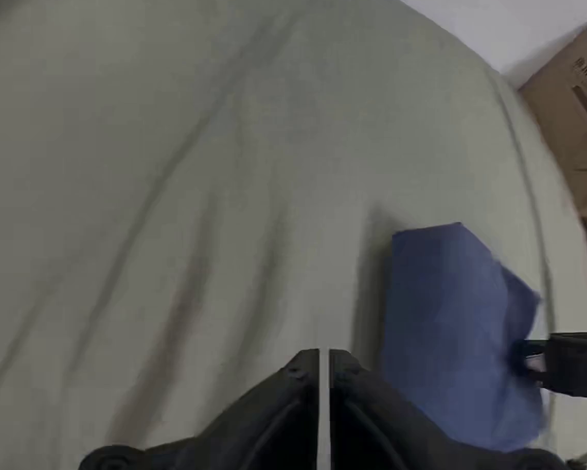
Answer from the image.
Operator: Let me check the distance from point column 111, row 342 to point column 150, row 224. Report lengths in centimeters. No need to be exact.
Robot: 7 centimeters
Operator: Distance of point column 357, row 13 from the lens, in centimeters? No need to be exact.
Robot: 43 centimeters
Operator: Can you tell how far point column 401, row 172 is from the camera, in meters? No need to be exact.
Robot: 0.26 meters
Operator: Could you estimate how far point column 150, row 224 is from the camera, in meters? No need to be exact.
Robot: 0.16 meters
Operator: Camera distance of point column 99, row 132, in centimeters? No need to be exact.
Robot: 17 centimeters
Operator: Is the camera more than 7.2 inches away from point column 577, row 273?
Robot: yes
